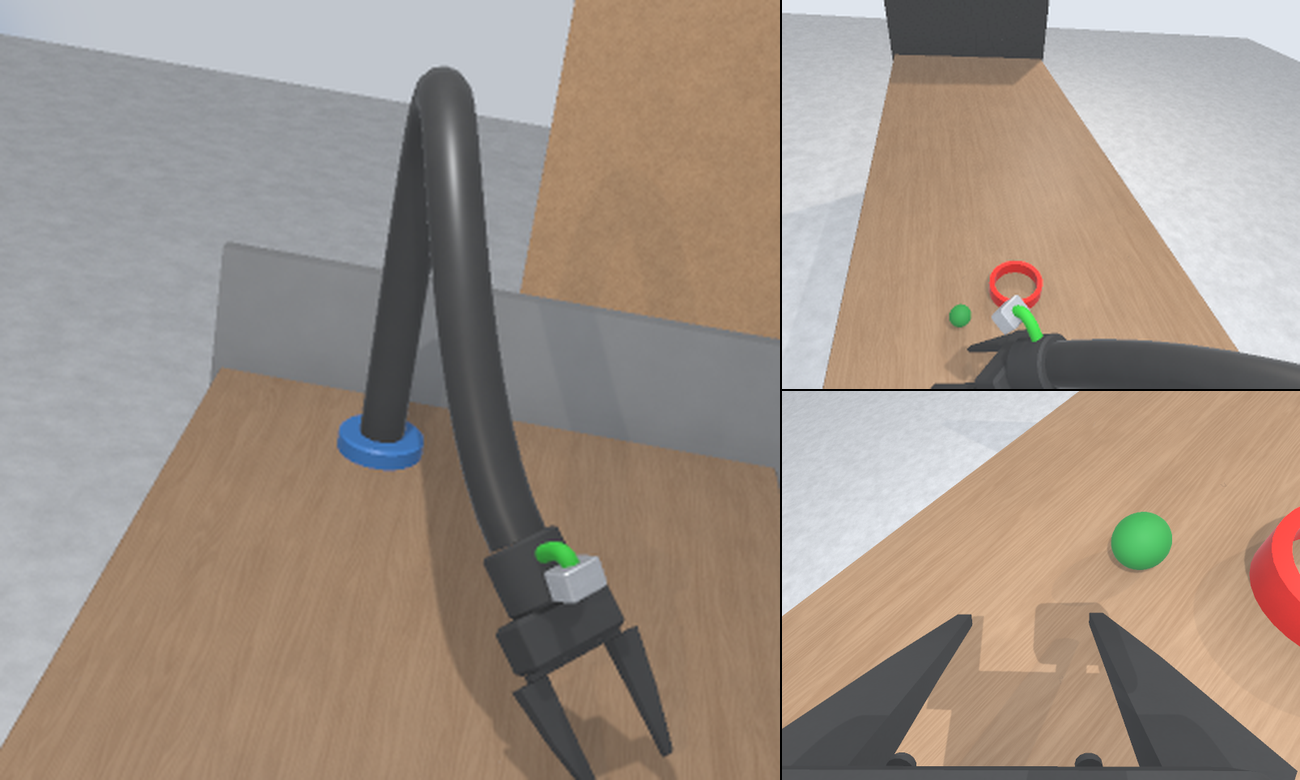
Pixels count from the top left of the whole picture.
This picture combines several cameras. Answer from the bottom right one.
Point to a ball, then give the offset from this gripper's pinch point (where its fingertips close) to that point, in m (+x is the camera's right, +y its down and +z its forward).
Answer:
(1141, 541), offset (0.062, -0.043, -0.005)

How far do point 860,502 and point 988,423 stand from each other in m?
0.89

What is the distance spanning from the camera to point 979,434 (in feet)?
5.18

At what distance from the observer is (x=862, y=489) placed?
1525mm

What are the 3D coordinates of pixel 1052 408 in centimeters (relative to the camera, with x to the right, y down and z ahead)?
(6.5, -105.7, 156.5)

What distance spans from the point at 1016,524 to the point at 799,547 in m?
1.69

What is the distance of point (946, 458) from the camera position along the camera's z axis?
1.51m

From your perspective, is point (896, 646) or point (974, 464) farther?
point (974, 464)

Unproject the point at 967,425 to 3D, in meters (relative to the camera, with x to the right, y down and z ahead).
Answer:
(-0.470, -1.015, 1.663)

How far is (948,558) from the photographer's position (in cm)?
20.9

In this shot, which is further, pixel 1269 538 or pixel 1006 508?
pixel 1006 508

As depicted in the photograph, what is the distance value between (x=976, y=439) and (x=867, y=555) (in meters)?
1.58

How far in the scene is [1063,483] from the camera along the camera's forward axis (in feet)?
0.75

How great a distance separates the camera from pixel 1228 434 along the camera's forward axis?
0.22m

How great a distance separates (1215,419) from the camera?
0.754 ft

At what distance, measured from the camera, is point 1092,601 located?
0.546 ft

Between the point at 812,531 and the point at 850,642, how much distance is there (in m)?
1.68

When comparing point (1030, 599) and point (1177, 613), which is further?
point (1030, 599)
